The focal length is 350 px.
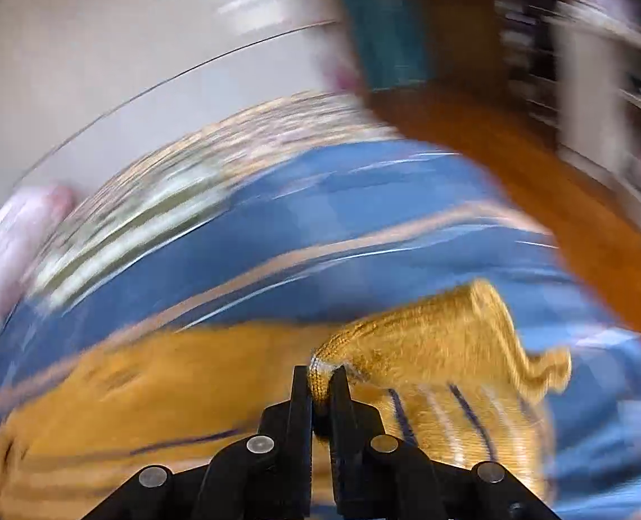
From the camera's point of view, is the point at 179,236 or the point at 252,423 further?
the point at 179,236

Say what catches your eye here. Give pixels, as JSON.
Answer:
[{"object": "sweater", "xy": [437, 342]}]

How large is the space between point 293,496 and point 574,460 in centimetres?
19.9

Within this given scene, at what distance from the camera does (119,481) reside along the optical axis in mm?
223

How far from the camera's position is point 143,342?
35.4cm

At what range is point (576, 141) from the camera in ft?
3.68

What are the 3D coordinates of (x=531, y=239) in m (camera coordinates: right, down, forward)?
(0.219, -0.025, 0.313)

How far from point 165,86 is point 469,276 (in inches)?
73.84

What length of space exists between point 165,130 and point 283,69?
745 millimetres

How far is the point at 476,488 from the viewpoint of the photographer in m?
0.06

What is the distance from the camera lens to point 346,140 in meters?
0.58

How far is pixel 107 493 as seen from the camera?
215mm

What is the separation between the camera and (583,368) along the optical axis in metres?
0.20

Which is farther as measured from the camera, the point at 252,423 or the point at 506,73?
the point at 506,73

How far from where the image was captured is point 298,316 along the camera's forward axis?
12.52 inches

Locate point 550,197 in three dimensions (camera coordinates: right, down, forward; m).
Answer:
(0.878, -0.253, 1.096)

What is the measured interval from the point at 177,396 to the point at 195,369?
0.03 m
